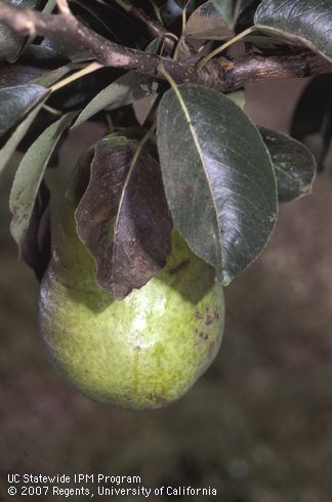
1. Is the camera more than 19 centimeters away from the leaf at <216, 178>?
Yes.
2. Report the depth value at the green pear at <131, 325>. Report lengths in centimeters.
48.3 centimeters.
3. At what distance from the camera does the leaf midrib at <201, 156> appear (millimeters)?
409 millimeters.
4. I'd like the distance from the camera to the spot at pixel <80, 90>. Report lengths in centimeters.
48.9 centimeters.
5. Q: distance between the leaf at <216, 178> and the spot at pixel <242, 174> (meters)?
0.009 meters.
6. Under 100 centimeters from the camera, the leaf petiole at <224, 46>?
Yes.
